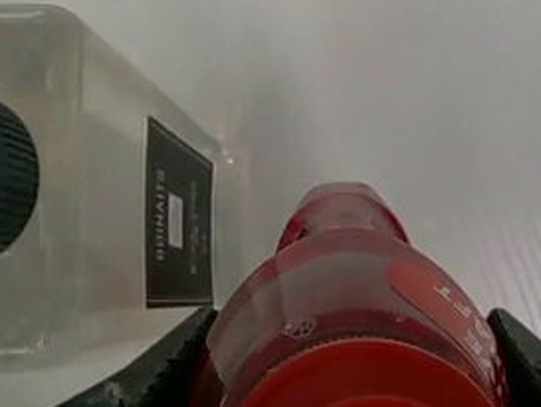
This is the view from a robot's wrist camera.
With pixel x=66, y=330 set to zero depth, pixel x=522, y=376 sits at -0.049 metres.
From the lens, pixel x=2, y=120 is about 0.147 metres away.
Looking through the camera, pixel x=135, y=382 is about 0.107 metres away.
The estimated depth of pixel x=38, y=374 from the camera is 0.320 metres.
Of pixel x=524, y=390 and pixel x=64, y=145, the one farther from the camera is pixel x=64, y=145.
